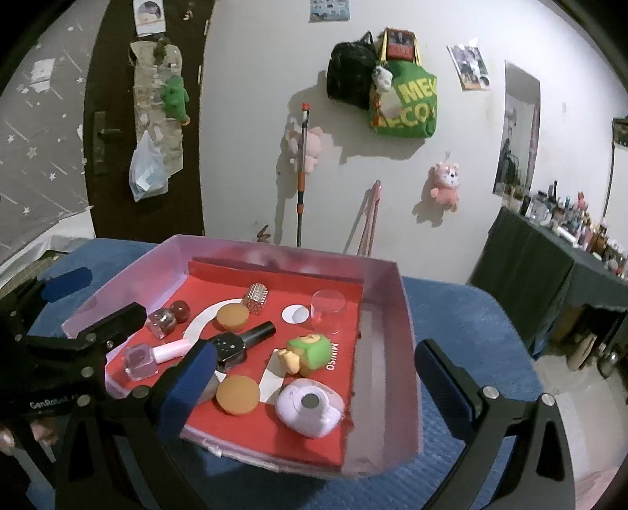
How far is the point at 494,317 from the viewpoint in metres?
0.295

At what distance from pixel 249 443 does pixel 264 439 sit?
0.013 metres

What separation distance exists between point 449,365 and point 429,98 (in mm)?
1158

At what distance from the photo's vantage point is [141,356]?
0.180m

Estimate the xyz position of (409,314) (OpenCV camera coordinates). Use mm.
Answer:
(81, 36, 193)

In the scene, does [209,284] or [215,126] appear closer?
[209,284]

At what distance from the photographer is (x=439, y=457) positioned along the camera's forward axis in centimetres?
13.6

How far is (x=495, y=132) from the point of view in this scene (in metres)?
0.866

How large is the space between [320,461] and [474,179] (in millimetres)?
1415

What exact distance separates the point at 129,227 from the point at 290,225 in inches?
34.87

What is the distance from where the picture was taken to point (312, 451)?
0.148 meters

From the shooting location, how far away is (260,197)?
1327 millimetres

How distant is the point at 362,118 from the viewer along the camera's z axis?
1.013 meters

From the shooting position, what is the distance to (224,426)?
158mm

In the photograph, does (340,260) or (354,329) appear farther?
(340,260)

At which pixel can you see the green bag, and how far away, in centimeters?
[408,106], 80.6 centimeters

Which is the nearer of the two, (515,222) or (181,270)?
(181,270)

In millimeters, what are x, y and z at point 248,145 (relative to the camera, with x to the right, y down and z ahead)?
(-373, -711, 1177)

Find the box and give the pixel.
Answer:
(345, 298)
